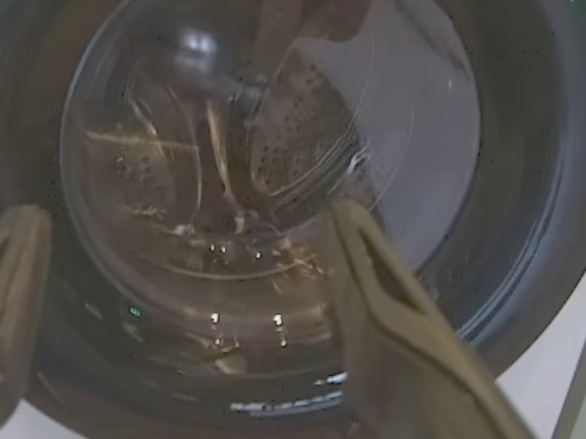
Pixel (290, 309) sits 21.5 in from the camera.
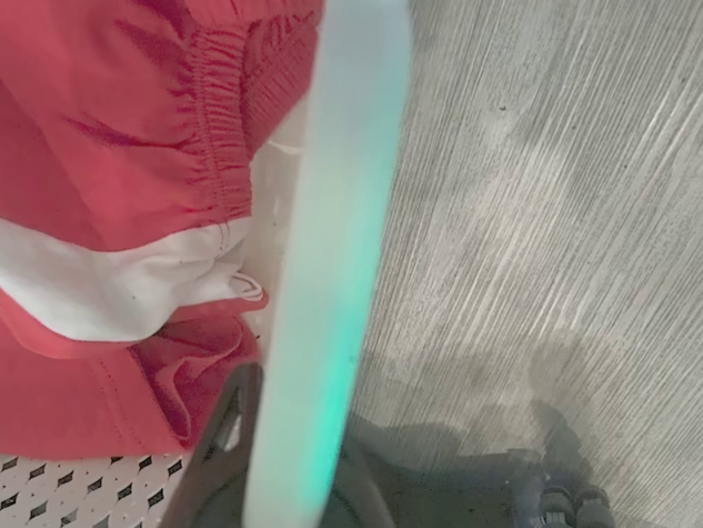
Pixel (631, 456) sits 15.1 in from the camera.
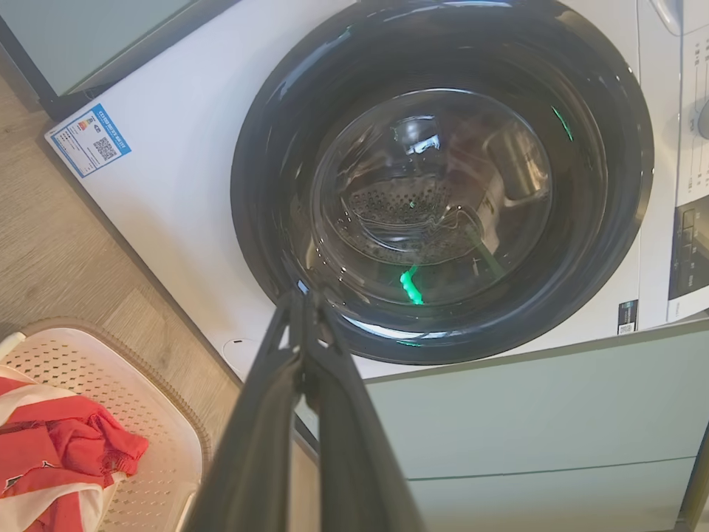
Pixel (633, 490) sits 35.4 in from the camera.
